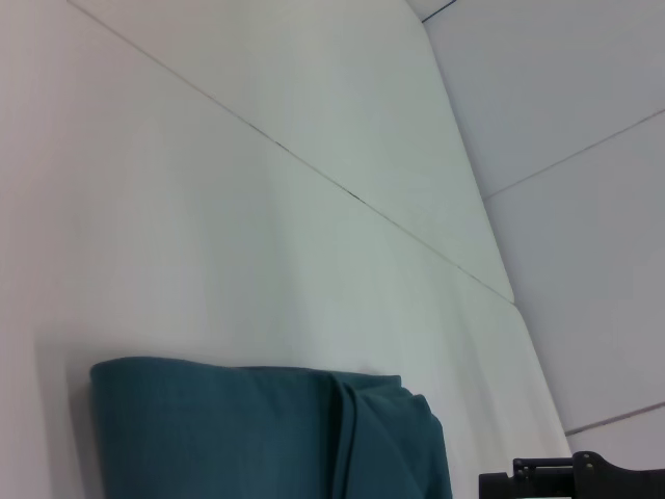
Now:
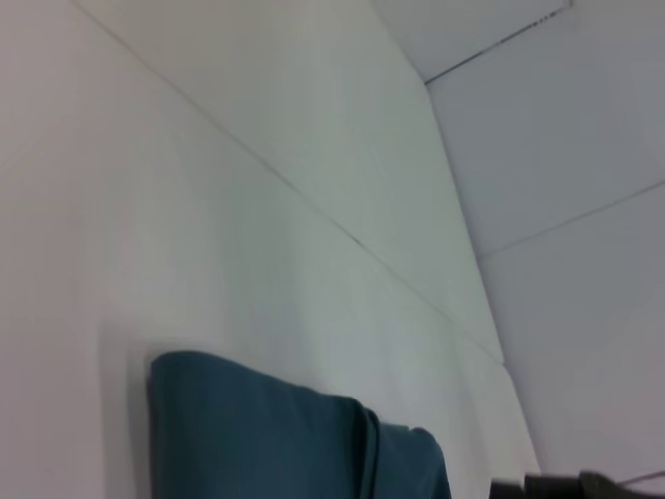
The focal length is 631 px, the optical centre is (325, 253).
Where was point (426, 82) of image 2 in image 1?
[423, 20]
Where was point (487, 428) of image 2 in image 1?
[498, 369]
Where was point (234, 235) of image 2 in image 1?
[222, 202]
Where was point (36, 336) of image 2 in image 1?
[22, 323]
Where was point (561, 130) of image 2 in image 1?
[564, 60]
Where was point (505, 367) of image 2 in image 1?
[516, 306]
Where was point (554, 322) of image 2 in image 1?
[563, 258]
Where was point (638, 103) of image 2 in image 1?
[642, 26]
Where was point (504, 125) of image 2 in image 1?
[505, 59]
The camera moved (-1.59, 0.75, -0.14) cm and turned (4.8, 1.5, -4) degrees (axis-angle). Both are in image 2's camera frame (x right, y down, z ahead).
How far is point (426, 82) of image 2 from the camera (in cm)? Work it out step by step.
Match in image 1: (423, 20)
Lens distortion: small
Without the rotation = (423, 20) rotated by (-4.8, -1.5, 4) degrees = (418, 86)
Disparity in x = 418 - 426 = -8 px, too small to triangulate
Depth by eye ≈ 118.6 cm
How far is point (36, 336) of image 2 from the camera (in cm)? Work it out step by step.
Match in image 1: (22, 323)
Lens distortion: small
Without the rotation = (22, 323) rotated by (-4.8, -1.5, 4) degrees = (-8, 356)
Disparity in x = -8 - 36 = -44 px
Pixels from centre = -8 - 325 = -333 px
Depth = (focal length · move right - pixels from centre · move ahead) / disparity = (631 · (-1.59) - (-333) · (-0.14)) / (-44) = (-1003.29 - 46.62) / (-44) = -1049.91 / (-44) = 23.9 cm
